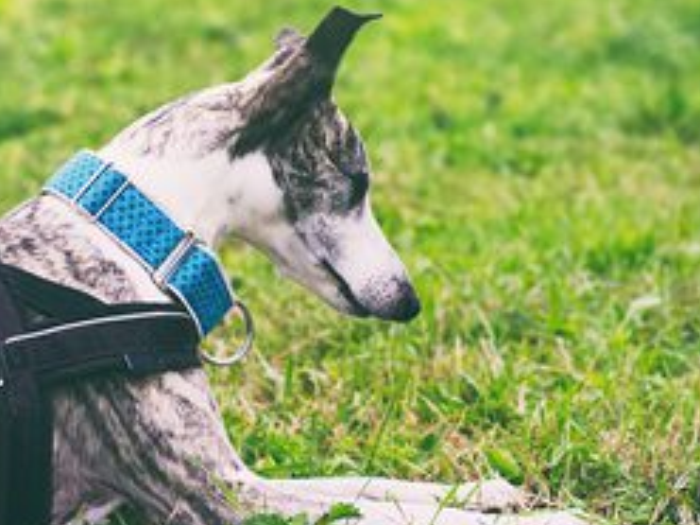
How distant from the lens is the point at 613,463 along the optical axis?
3.20 metres

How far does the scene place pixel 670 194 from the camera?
5071mm

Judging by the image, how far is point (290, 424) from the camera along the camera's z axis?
11.6ft

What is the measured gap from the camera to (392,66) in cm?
671

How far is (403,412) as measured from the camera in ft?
11.7

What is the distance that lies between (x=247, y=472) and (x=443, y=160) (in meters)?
2.60

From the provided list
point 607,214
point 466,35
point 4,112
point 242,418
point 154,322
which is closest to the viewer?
point 154,322

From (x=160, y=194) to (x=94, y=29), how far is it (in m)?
4.61

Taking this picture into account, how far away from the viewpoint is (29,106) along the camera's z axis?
6175 millimetres

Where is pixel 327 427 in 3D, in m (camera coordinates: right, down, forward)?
(-0.04, 0.32, 3.53)

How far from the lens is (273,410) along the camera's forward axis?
3.63m

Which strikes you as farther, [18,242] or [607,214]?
[607,214]

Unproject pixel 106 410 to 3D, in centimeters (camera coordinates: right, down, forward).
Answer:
(-38, 23, 294)

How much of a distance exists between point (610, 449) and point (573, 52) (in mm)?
3839

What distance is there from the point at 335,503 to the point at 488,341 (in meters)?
0.95

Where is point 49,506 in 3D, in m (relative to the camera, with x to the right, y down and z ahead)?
(-0.46, 0.38, 2.93)

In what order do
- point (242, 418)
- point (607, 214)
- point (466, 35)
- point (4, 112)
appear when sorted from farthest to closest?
1. point (466, 35)
2. point (4, 112)
3. point (607, 214)
4. point (242, 418)

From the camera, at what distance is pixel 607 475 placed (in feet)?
10.5

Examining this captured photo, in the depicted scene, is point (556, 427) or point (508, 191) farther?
point (508, 191)

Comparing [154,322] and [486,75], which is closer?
[154,322]

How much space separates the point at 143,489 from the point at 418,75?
3815mm

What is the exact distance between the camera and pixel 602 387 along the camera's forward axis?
354cm

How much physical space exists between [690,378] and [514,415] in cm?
37
